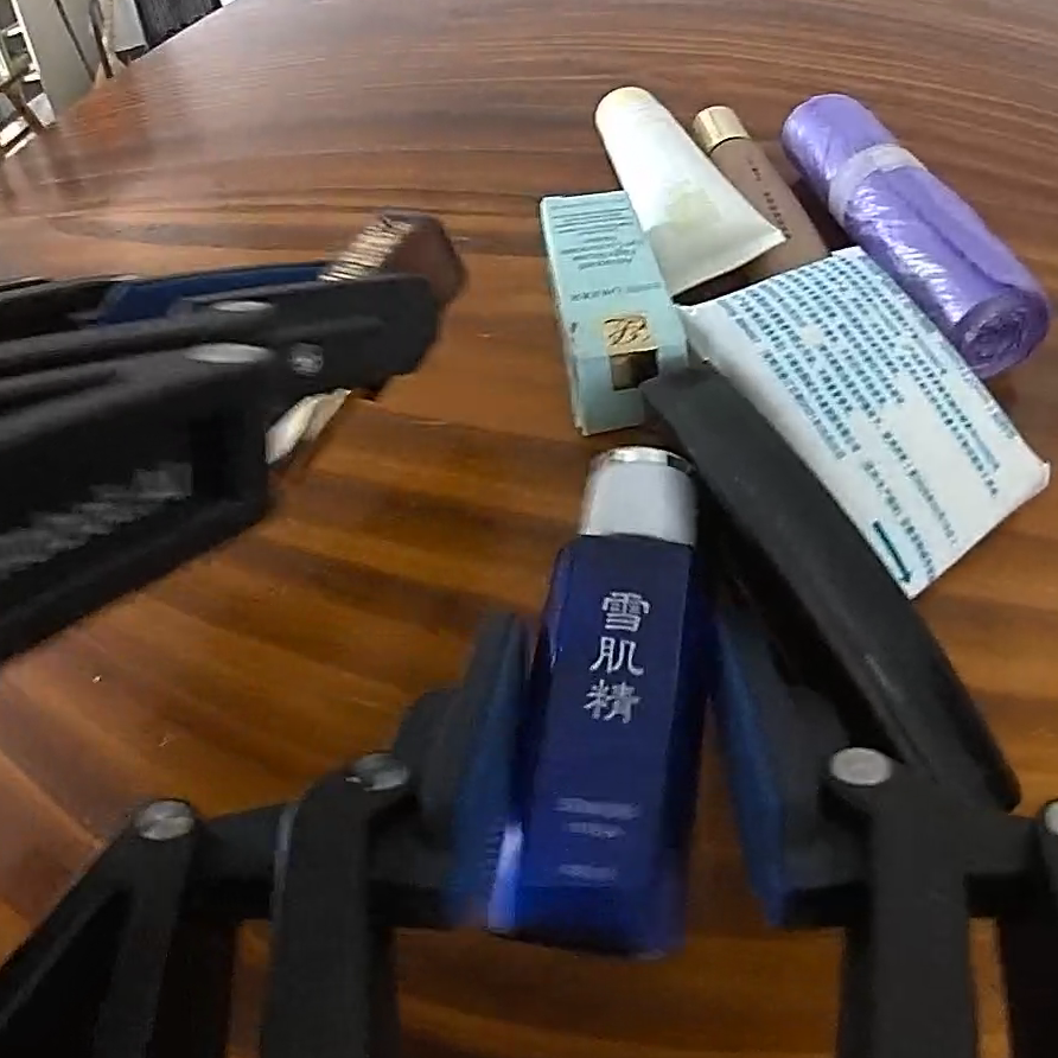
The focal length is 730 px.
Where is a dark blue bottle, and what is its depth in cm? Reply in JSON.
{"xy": [618, 693], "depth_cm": 10.1}
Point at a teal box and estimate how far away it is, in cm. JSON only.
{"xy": [612, 301], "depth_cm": 15.5}
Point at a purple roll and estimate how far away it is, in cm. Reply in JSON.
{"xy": [915, 230], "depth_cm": 16.7}
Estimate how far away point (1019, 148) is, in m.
0.255
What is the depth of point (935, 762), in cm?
8.8
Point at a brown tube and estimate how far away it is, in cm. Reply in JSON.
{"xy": [754, 183], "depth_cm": 20.4}
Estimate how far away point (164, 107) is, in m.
0.347
